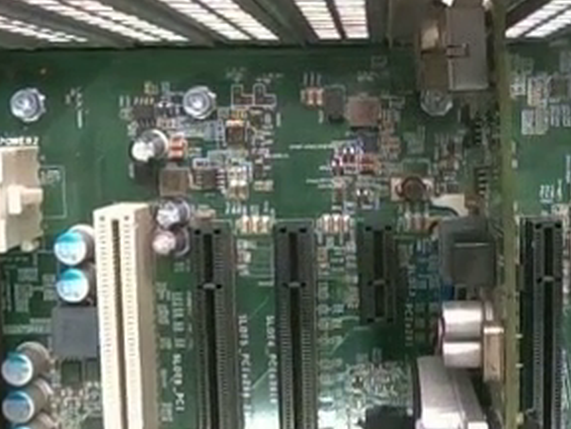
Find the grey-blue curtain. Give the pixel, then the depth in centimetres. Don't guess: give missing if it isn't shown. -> missing
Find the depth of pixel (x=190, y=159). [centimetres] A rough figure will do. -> 20
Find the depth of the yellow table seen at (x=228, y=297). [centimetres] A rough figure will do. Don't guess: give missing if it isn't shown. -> missing
